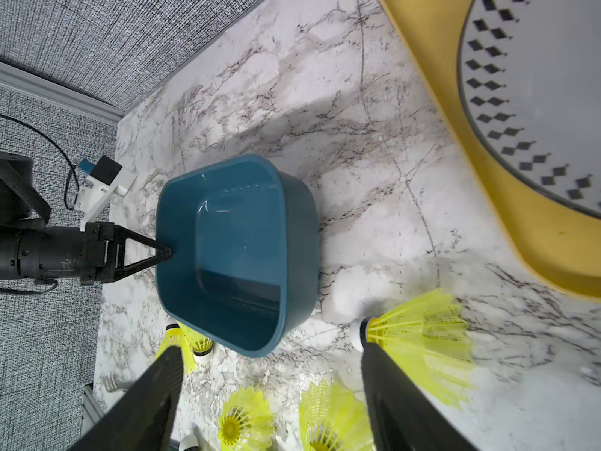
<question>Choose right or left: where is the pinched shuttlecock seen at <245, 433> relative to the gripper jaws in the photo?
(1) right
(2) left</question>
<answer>2</answer>
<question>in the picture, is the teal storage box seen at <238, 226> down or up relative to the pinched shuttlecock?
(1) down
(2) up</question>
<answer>2</answer>
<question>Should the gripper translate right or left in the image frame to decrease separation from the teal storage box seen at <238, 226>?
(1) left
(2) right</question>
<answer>1</answer>
